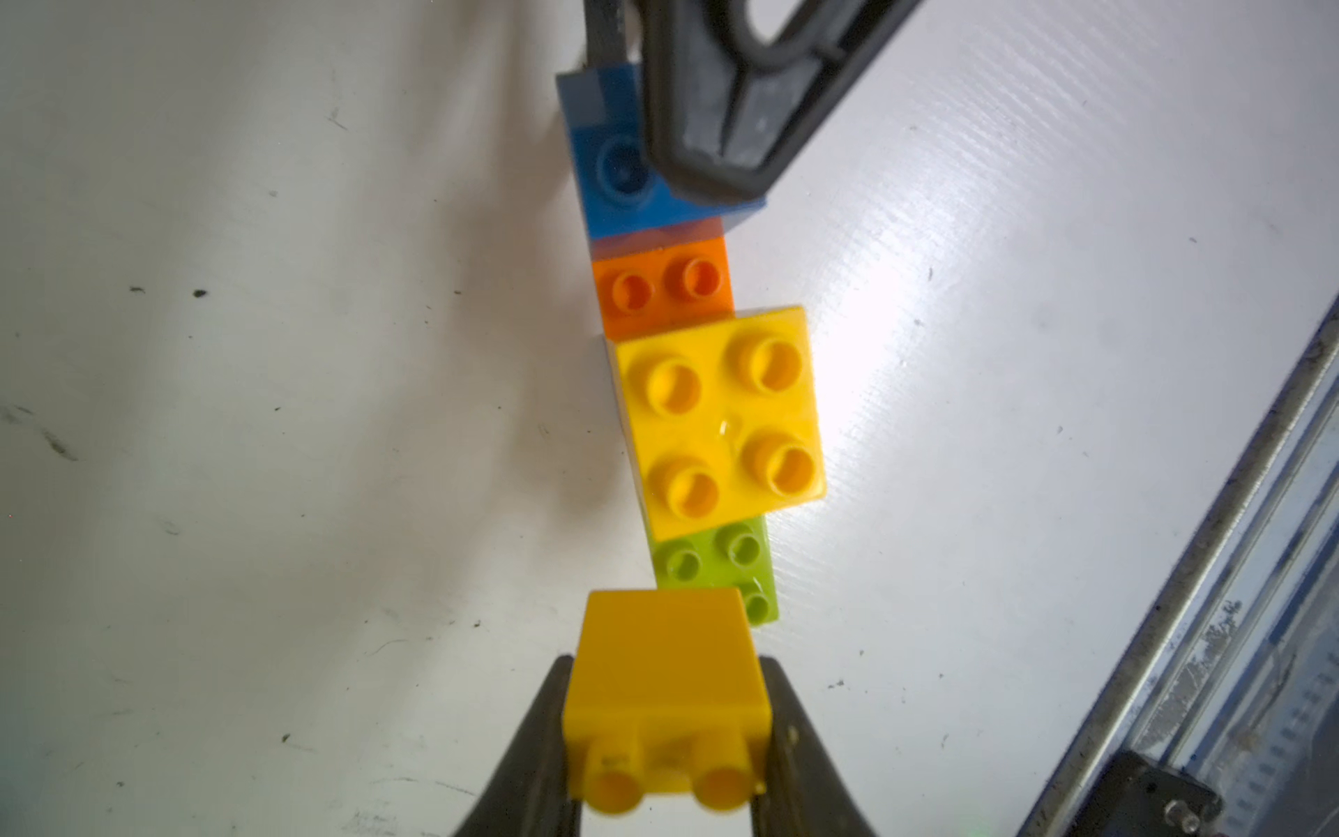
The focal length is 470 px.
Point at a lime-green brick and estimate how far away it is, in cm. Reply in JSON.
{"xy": [722, 556], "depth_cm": 11.3}
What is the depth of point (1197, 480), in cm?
21.9
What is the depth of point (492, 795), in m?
0.06
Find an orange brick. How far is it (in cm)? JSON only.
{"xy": [662, 289], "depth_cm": 10.8}
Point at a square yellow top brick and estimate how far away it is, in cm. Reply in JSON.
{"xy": [718, 408], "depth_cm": 9.5}
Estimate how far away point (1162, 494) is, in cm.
21.7
